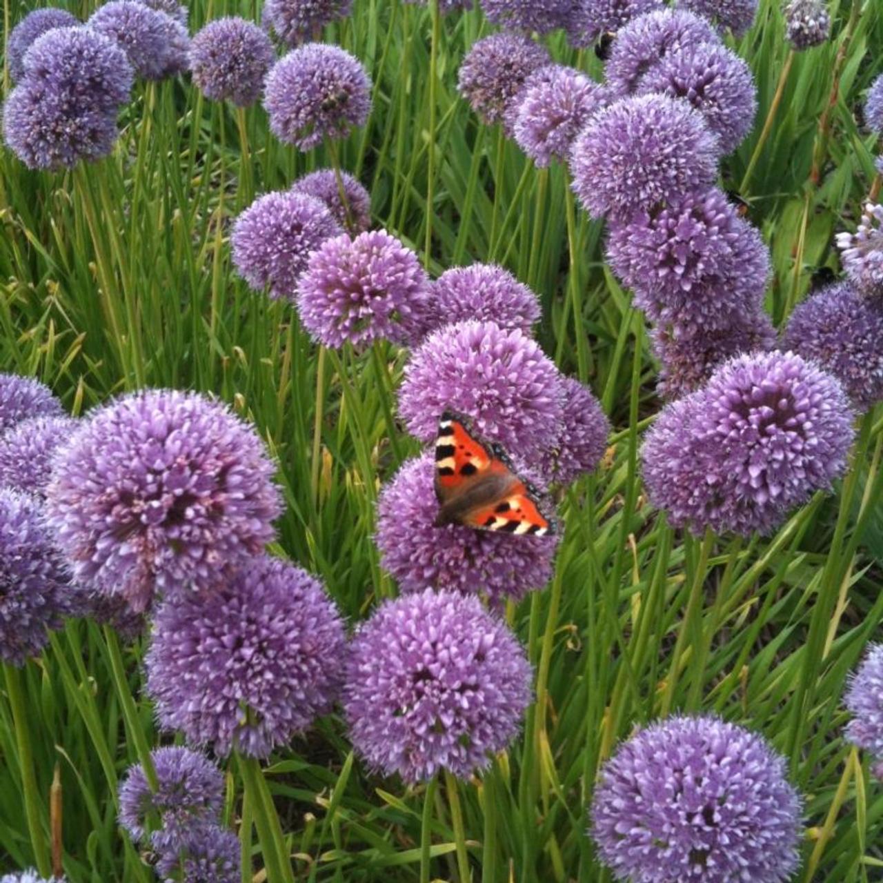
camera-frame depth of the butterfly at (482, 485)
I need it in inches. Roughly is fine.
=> 20 in
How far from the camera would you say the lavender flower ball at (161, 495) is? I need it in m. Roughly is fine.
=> 0.46 m
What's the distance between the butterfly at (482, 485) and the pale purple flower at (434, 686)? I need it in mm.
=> 60 mm
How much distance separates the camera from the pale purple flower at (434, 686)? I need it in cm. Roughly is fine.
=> 49 cm
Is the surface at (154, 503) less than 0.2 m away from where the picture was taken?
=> No
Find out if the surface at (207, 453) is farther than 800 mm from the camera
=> No
